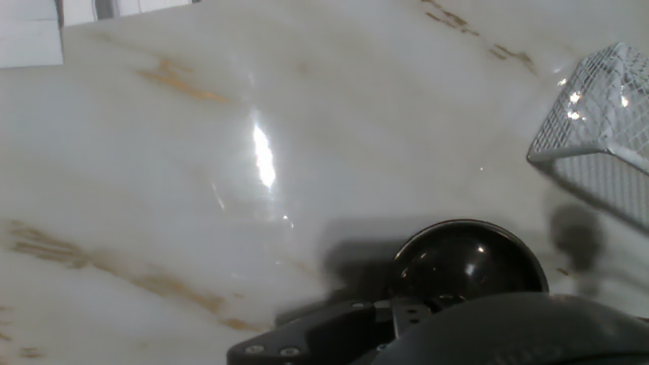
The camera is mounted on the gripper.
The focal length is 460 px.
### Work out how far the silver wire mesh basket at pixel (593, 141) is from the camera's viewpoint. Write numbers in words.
eighteen centimetres

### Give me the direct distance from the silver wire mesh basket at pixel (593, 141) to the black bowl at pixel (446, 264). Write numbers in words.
eight centimetres

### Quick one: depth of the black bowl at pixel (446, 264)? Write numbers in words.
twenty-one centimetres

